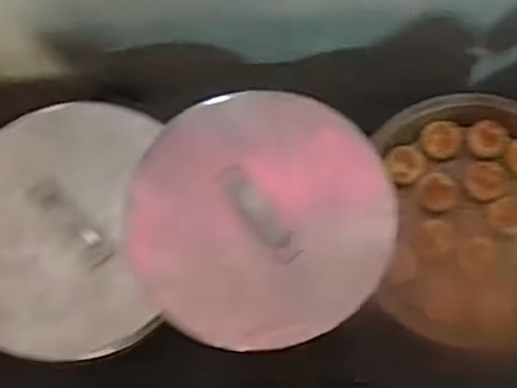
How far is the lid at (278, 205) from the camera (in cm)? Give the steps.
Opposite edges: (125, 221), (397, 221)
Actual span: about 25.8 cm
Apparent span = 397 - 125 = 272 px
Focal length: about 700 px
Depth = focal length * actual span / apparent span = 700 * 25.8 / 272 = 66.4 cm
